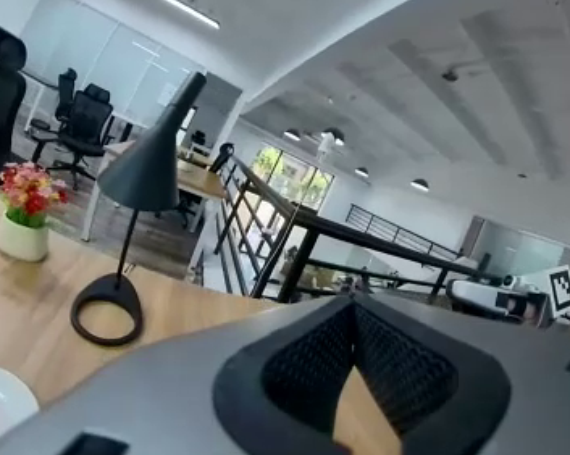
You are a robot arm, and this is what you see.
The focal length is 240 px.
Operator: How far is pixel <506, 37> from where the picture was taken in m? Round it.
Robot: 1.4 m
Operator: Would pixel <557, 104> be more than 1 m from the camera in this shot? Reply YES or NO.
Robot: YES
Operator: does pixel <525, 58> sit further than 1 m away from the lens
Reply YES or NO.
Robot: YES
Operator: Pixel <515, 142> or pixel <535, 118>: which one is farther away from the camera?
Robot: Pixel <515, 142>
Operator: How far is pixel <139, 60> to pixel <535, 118> in m? Round it.
Robot: 7.5 m
